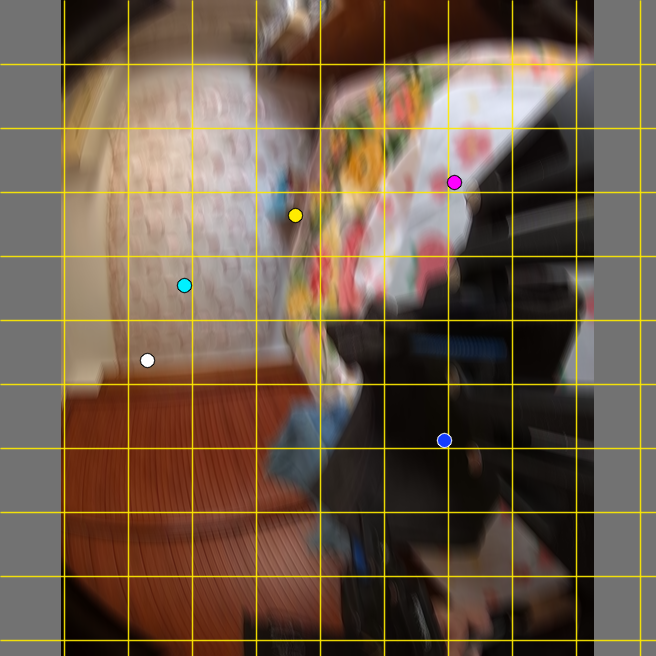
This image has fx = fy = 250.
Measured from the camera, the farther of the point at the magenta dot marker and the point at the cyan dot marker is the point at the cyan dot marker.
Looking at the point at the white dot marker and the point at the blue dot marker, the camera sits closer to the point at the blue dot marker.
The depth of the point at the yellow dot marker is 1.83 m.
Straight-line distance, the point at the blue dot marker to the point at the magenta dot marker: 0.28 m.
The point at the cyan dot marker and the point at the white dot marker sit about 0.80 m from each other.
